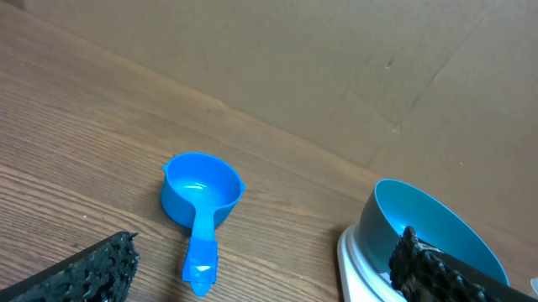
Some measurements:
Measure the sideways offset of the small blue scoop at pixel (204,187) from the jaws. left: 8.3 cm
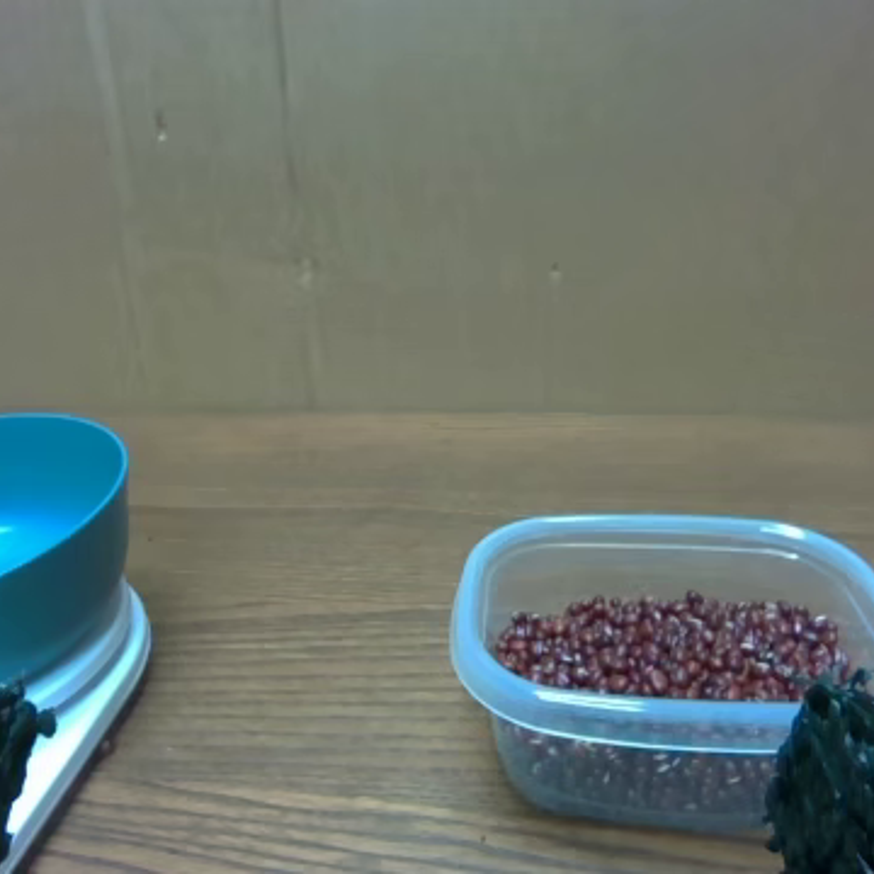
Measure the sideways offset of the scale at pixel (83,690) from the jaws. left: 14.1 cm
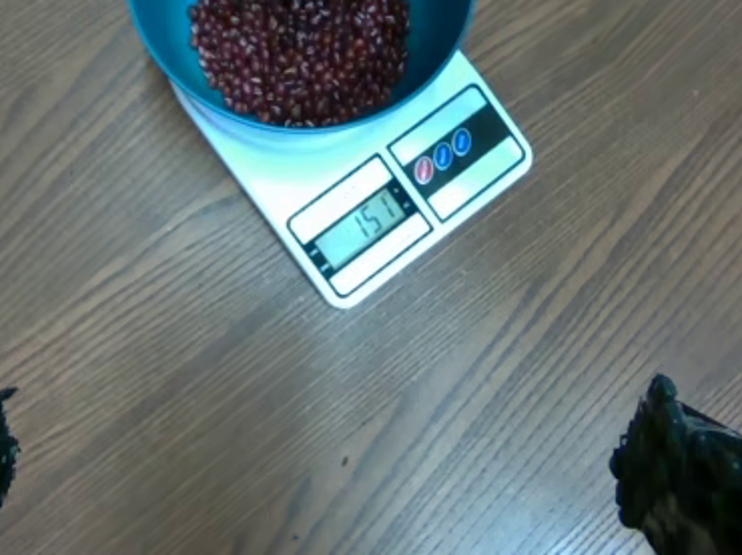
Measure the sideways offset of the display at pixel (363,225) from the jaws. right: 2.0 cm
